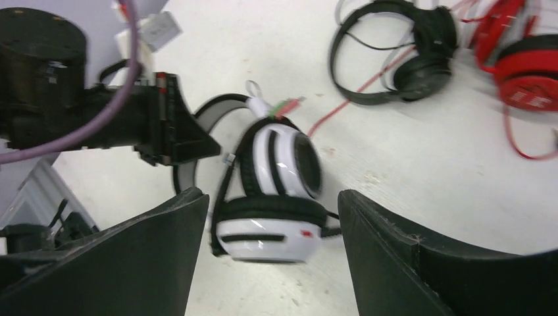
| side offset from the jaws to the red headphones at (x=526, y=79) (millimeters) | right by 261 |
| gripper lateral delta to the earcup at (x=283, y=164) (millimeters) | right by 9 |
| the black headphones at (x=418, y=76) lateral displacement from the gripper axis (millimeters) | right by 172 |
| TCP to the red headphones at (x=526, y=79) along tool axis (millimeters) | 166 |
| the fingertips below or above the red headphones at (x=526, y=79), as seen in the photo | below |
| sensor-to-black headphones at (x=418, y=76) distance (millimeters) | 338 |
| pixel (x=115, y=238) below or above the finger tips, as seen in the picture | below |
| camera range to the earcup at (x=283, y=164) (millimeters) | 246 |
